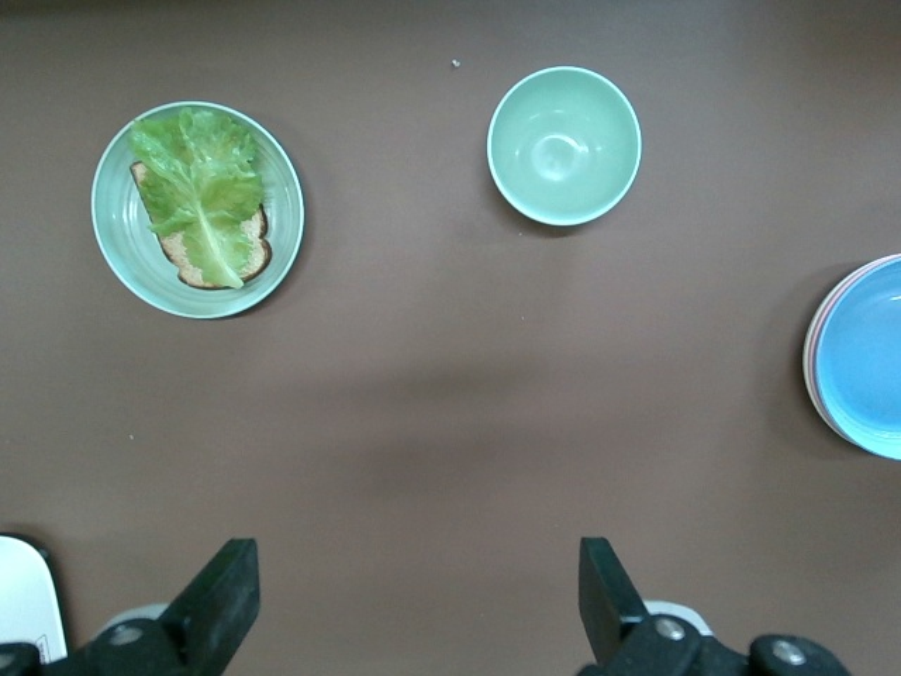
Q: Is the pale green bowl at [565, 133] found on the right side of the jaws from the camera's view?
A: Yes
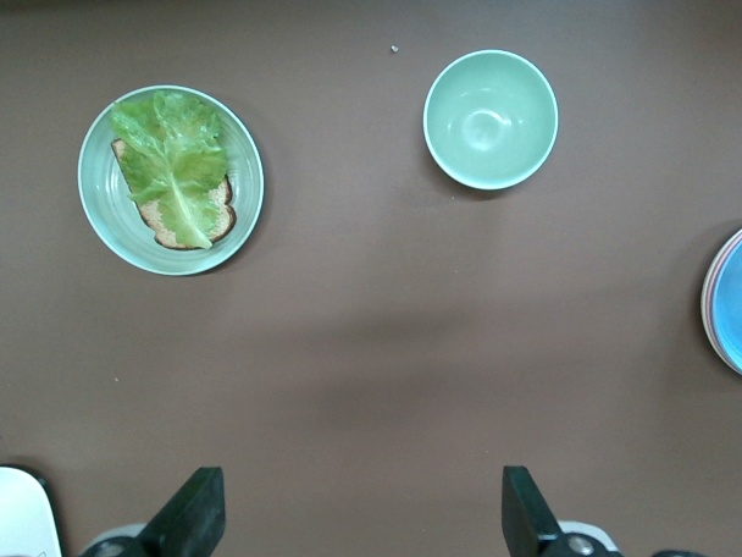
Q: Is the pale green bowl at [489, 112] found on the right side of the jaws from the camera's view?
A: Yes
